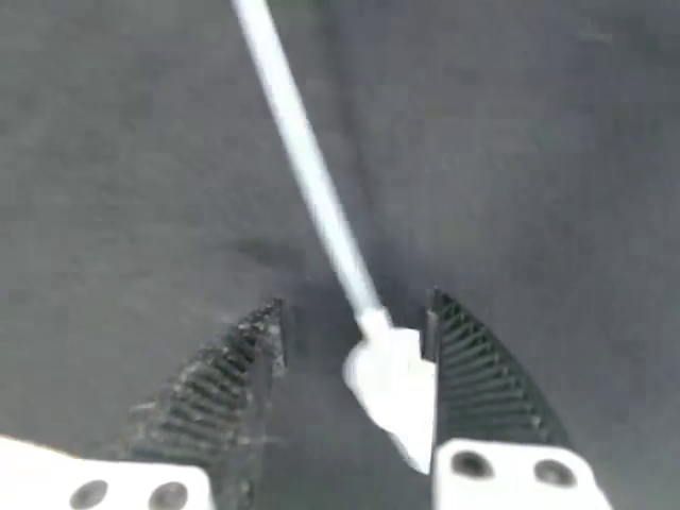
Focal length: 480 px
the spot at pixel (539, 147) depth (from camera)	0.121 m.
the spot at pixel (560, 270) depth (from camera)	0.135 m.
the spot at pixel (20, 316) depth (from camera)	0.120 m.
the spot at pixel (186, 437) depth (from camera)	0.086 m.
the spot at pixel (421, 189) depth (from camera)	0.122 m.
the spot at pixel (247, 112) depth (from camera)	0.109 m.
